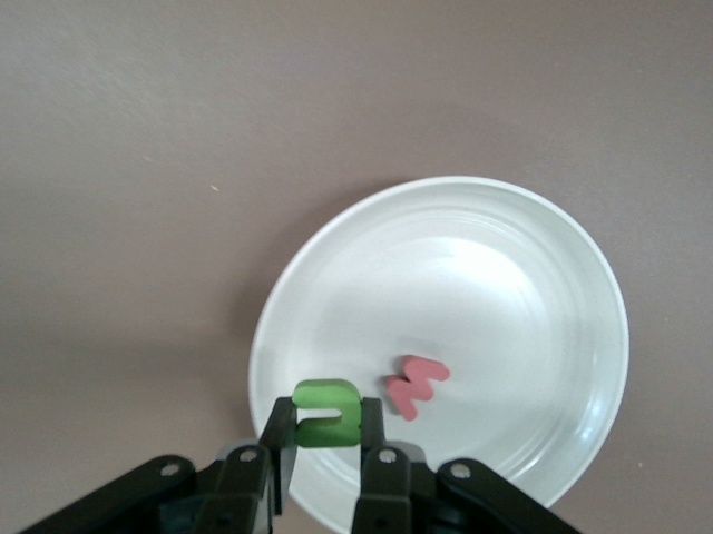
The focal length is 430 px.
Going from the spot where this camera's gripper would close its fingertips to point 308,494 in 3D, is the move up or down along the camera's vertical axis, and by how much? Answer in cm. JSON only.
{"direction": "down", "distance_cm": 5.6}

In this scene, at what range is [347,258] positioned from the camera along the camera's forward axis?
0.21 metres

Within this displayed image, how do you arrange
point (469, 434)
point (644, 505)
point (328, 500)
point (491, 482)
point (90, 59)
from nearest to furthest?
point (491, 482) < point (90, 59) < point (328, 500) < point (469, 434) < point (644, 505)

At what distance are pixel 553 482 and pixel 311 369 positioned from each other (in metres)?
0.15

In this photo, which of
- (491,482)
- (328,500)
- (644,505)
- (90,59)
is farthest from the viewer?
(644,505)

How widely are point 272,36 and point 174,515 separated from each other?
0.654 feet

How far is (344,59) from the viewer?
21.1cm

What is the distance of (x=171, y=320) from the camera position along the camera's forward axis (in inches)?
8.53

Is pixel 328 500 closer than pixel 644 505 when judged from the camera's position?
Yes

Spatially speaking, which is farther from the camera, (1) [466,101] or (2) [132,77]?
(1) [466,101]

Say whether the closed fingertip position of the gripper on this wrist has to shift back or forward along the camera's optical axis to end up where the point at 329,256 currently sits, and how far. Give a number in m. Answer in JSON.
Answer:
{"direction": "forward", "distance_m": 0.044}

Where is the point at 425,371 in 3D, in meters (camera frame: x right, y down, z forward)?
(0.035, 0.055, 0.232)

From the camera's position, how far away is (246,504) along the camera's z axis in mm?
92

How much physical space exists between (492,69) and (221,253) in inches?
6.65

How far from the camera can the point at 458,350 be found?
237 mm

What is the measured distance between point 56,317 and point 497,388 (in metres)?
0.23

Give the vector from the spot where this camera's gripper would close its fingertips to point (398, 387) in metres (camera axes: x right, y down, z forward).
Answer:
(0.032, 0.004, 0.066)

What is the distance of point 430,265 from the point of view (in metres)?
0.23

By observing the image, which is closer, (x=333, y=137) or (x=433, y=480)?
(x=433, y=480)

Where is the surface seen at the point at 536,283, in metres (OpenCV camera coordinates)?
(0.096, 0.008, 0.234)

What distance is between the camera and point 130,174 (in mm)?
205

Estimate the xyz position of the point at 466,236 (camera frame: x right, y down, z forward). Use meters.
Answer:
(0.056, -0.017, 0.224)

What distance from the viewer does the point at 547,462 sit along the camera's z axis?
244mm

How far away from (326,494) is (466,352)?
0.11 m

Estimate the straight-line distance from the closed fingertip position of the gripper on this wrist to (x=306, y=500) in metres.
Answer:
0.08

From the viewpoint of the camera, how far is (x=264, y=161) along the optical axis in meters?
0.21

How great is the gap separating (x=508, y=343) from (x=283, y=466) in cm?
15.3
